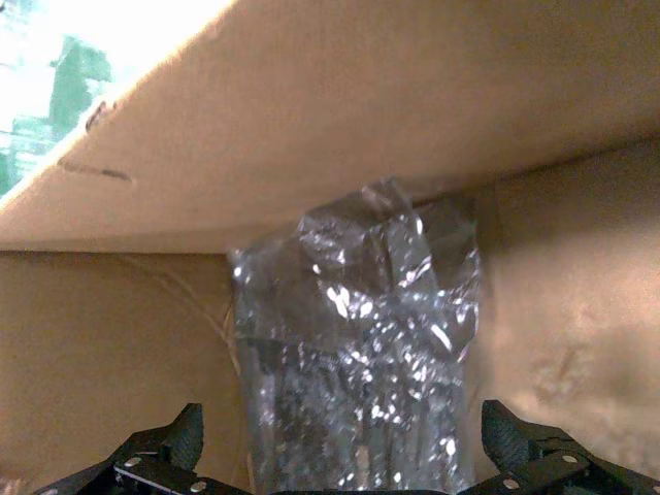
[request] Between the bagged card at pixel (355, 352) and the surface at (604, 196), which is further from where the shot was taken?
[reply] The bagged card at pixel (355, 352) is further.
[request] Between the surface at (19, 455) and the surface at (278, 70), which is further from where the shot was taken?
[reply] The surface at (19, 455) is further.
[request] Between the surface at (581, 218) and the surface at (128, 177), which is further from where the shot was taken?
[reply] The surface at (581, 218) is further.
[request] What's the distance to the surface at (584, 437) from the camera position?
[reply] 0.165 m, roughly.
